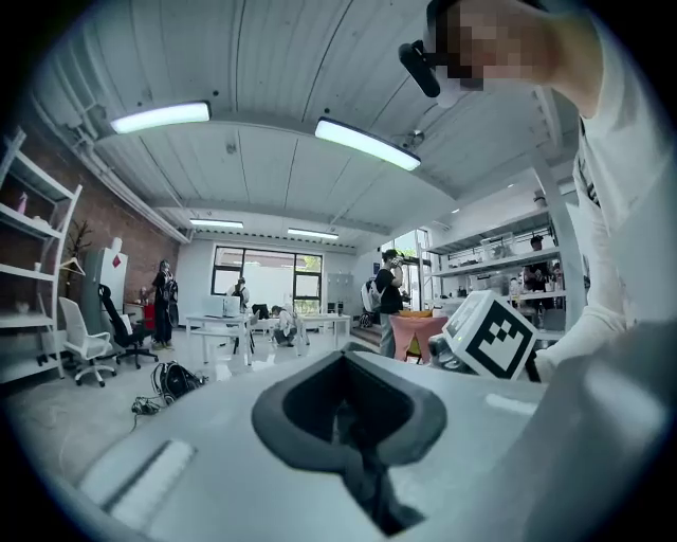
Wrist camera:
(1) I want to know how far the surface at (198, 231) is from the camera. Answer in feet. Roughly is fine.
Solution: 12 feet
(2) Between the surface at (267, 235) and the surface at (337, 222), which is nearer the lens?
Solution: the surface at (337, 222)
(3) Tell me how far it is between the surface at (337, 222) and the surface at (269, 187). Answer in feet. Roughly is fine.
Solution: 5 feet
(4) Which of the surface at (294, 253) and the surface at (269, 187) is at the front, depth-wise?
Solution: the surface at (269, 187)
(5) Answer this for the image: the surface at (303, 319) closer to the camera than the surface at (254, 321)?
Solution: yes
